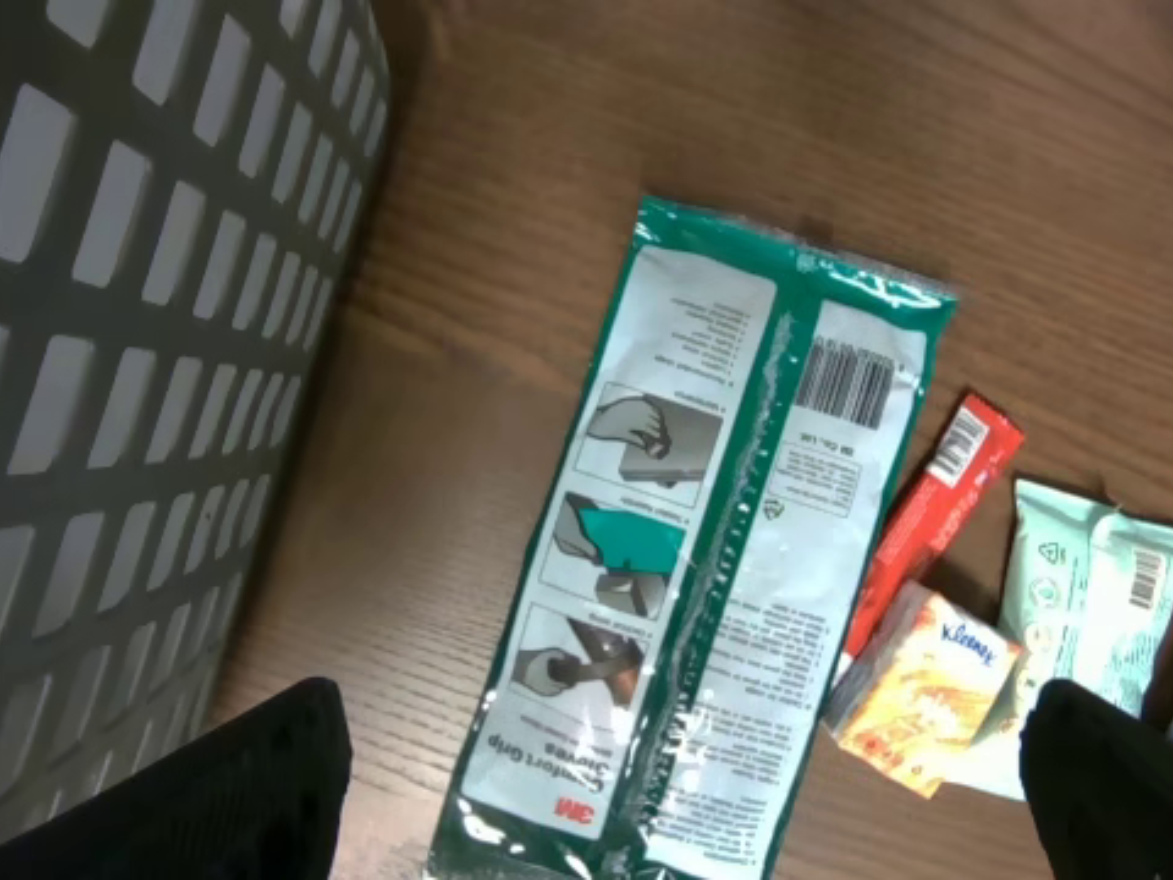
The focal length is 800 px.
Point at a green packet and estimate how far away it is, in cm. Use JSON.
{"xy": [761, 367], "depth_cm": 32.6}
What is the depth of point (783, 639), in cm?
32.2
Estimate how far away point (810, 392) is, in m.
0.326
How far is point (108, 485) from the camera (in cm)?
16.9
